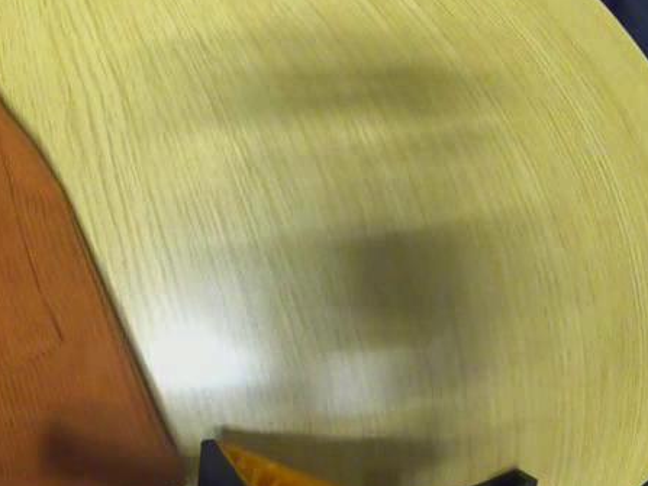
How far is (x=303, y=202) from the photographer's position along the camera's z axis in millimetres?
171

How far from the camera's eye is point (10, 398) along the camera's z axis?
13.9 cm

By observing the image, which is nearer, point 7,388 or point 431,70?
point 7,388

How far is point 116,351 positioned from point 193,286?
3.8 cm

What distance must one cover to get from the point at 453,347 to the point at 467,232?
46 millimetres

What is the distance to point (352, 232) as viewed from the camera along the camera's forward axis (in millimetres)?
170

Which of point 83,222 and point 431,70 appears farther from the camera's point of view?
point 431,70

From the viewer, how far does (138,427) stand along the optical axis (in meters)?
0.145

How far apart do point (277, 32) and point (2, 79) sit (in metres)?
0.137

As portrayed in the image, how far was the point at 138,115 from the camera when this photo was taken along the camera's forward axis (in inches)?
6.84

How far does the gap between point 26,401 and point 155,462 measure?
0.188 ft

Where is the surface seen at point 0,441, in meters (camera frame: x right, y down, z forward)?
(-0.116, 0.093, 0.135)

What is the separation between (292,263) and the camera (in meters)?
0.166

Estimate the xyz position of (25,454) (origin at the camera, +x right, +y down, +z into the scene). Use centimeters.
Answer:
(-10.4, 9.7, 13.5)

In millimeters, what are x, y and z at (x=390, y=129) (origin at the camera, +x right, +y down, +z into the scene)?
(29, -48, 179)

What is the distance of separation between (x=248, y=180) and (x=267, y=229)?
0.022 metres

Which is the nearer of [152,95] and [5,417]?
[5,417]

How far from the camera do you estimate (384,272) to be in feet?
0.551

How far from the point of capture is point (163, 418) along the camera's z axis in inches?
5.93

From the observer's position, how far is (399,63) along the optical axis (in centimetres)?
18.7

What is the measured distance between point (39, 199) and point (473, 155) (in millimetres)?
176
